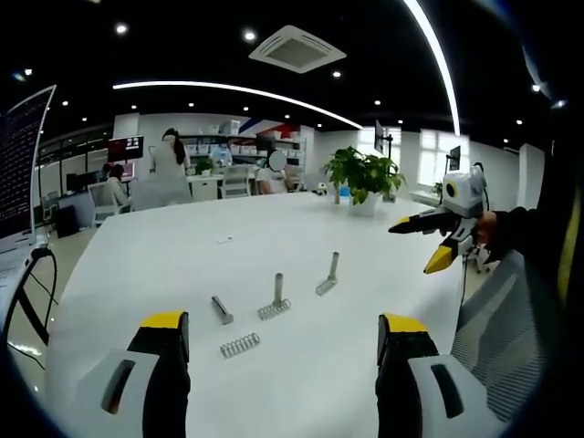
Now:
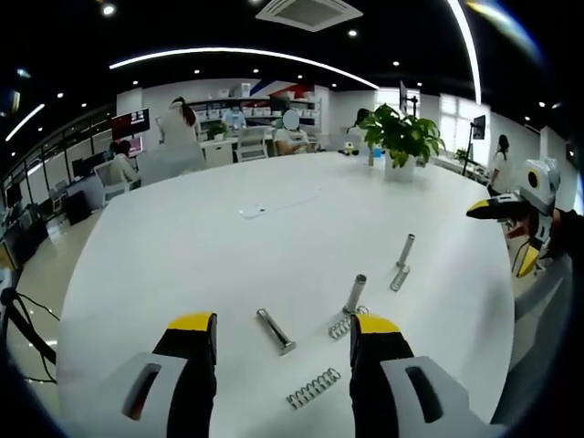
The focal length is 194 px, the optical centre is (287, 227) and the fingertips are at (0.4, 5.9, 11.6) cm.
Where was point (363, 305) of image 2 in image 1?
[286, 299]
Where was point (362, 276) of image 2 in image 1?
[280, 274]
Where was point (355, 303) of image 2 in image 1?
[280, 297]
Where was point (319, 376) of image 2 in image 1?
[245, 336]
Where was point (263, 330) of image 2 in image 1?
[213, 309]
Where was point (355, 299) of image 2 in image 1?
[279, 294]
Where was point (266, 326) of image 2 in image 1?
[216, 306]
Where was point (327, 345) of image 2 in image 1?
[256, 322]
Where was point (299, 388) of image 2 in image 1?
[230, 341]
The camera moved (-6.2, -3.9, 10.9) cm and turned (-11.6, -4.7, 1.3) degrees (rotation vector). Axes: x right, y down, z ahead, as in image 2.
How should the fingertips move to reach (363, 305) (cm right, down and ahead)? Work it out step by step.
Match in image 1: (286, 299)
Lens distortion: too large to triangulate
Depth by eye: about 21.5 cm
Right of the camera: about 9.5 cm
Down from the camera: about 9.7 cm
Offset = (right, down, depth) - fingertips = (9.5, 9.7, 21.5) - (0.4, 5.9, 11.6) = (9.1, 3.8, 9.9) cm
Between the fingers? no
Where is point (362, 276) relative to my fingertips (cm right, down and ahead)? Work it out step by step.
Match in image 1: (280, 274)
Lens distortion: too large to triangulate
Depth by eye: about 18.2 cm
Right of the camera: about 7.6 cm
Down from the camera: about 5.0 cm
Offset = (right, down, depth) - fingertips = (7.6, 5.0, 18.2) - (0.4, 5.9, 11.6) = (7.2, -0.9, 6.6) cm
Between the fingers? no
